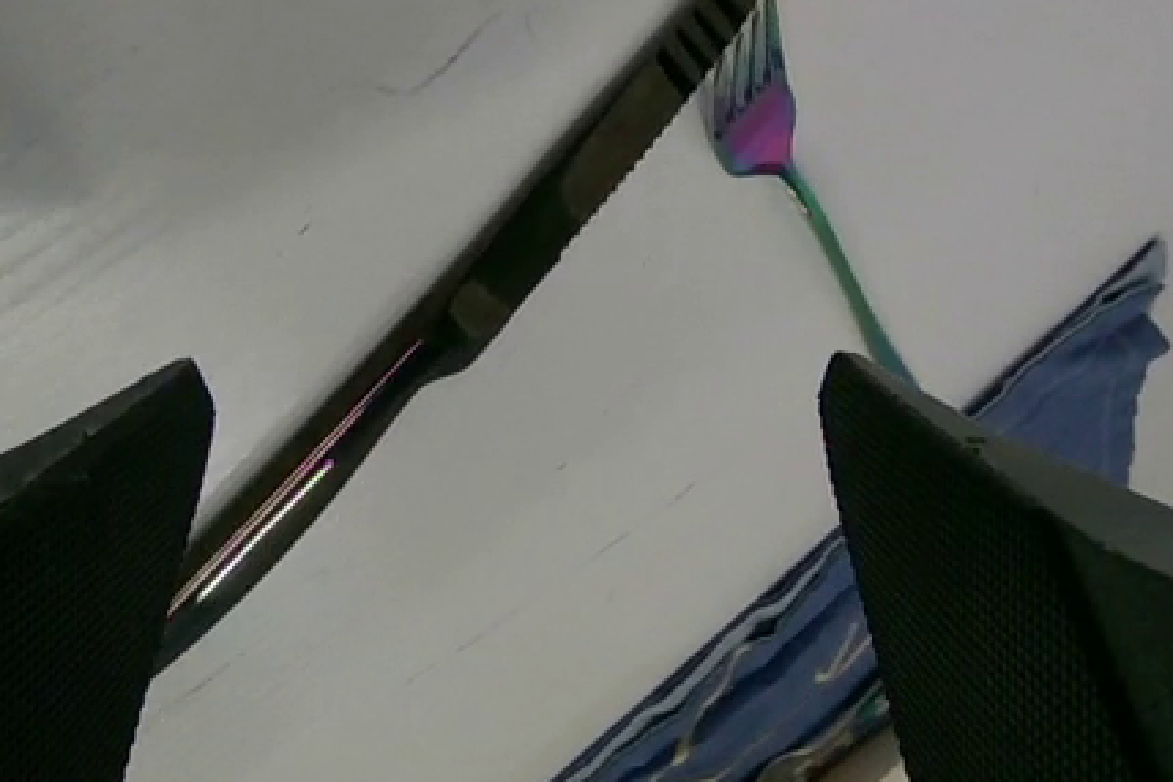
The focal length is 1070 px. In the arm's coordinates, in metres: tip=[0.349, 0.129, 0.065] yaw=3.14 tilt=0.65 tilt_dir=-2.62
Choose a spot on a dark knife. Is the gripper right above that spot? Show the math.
Dark knife: pixel (455, 321)
Spot straight below the gripper: (335, 205)
Gap right in the image: about 0.021 m
Gap up in the image: about -0.033 m
Image right, in the arm's axes = (cos(yaw), sin(yaw)) = (cos(3.14), sin(3.14)) = (-1.000, 0.002)
Image up, in the arm's axes = (-sin(yaw), cos(yaw)) = (-0.002, -1.000)
Move = gap right * image right + gap up * image up = 0.021 * (-1.000, 0.002) + (-0.033) * (-0.002, -1.000) = (-0.021, 0.033) m
New position = tip + move = (0.349, 0.129) + (-0.021, 0.033) = (0.328, 0.162) m
Distance to move = sqrt((-0.021)^2 + 0.033^2) = 0.039 m
Lined up (within 0.02 m)? 0.039 >= 0.02, so no
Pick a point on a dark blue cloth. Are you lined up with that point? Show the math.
Dark blue cloth: pixel (783, 676)
Spot straight below the gripper: (335, 205)
Gap right in the image: about 0.147 m
Gap up in the image: about -0.245 m
Image right, in the arm's axes = (cos(yaw), sin(yaw)) = (cos(3.14), sin(3.14)) = (-1.000, 0.002)
Image up, in the arm's axes = (-sin(yaw), cos(yaw)) = (-0.002, -1.000)
Move = gap right * image right + gap up * image up = 0.147 * (-1.000, 0.002) + (-0.245) * (-0.002, -1.000) = (-0.147, 0.245) m
New position = tip + move = (0.349, 0.129) + (-0.147, 0.245) = (0.202, 0.374) m
Distance to move = sqrt((-0.147)^2 + 0.245^2) = 0.286 m
Lined up (within 0.02 m)? 0.286 >= 0.02, so no
